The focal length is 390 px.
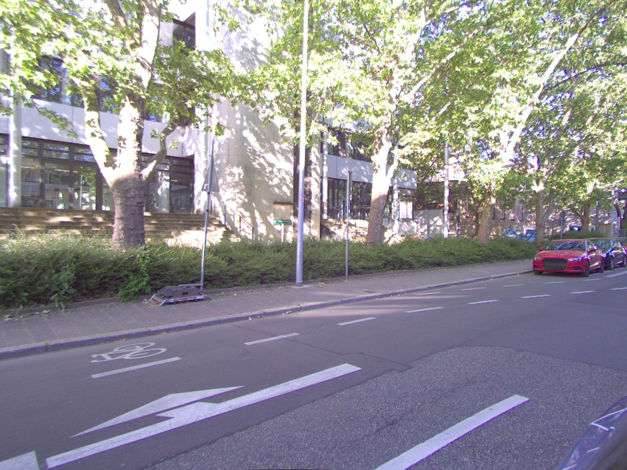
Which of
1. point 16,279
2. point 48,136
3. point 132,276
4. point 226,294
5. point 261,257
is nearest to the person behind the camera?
point 16,279

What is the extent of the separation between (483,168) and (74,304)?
17077mm

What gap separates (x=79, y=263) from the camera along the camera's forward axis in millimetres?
7137

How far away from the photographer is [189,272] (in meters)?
8.76

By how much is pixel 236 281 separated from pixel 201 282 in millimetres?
1305

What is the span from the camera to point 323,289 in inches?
394

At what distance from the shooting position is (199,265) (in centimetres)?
890

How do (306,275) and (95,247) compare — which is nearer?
(95,247)

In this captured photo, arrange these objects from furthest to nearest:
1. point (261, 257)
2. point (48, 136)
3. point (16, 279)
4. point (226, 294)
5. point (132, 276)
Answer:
point (48, 136) → point (261, 257) → point (226, 294) → point (132, 276) → point (16, 279)

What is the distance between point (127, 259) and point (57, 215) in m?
8.32

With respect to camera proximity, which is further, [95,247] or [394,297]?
[394,297]

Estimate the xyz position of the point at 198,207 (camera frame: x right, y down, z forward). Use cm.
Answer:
(-609, -140, 2022)

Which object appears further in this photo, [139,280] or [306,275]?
[306,275]

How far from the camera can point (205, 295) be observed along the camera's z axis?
8.15 meters

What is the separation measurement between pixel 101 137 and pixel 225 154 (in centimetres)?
1048

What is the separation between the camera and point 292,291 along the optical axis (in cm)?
966

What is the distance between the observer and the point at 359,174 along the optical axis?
32.1 metres

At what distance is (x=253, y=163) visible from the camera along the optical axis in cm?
1924

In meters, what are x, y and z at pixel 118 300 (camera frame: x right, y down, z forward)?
(-3.84, 1.25, 7.47)

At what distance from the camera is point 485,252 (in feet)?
61.3

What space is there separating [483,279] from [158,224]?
12.6 meters

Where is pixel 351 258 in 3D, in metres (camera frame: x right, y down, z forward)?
(1.24, 0.75, 12.92)

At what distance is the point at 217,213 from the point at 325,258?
8921 millimetres
